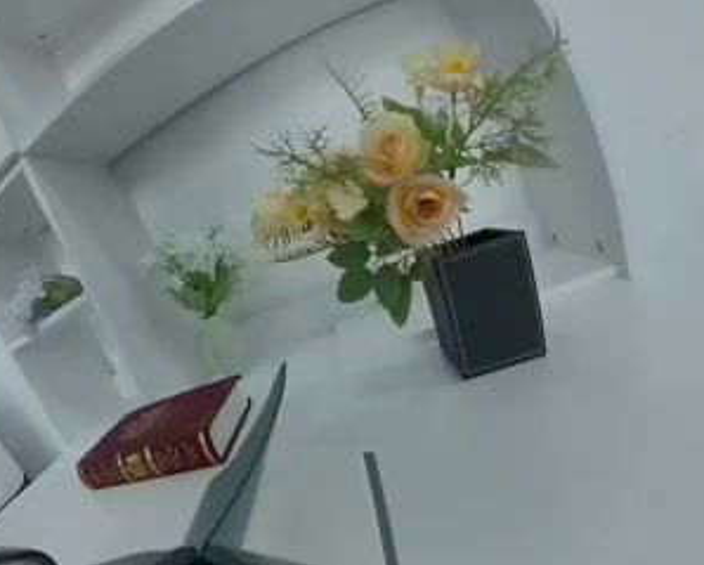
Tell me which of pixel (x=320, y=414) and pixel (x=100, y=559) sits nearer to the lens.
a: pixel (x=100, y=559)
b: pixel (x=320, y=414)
a
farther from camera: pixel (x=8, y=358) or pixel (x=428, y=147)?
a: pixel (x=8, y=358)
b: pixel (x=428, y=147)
a
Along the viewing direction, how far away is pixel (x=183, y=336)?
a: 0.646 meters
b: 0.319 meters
a
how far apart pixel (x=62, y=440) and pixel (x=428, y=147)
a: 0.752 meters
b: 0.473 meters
a
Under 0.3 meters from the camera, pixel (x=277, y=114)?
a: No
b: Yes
a
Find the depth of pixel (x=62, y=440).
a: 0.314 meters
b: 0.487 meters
b
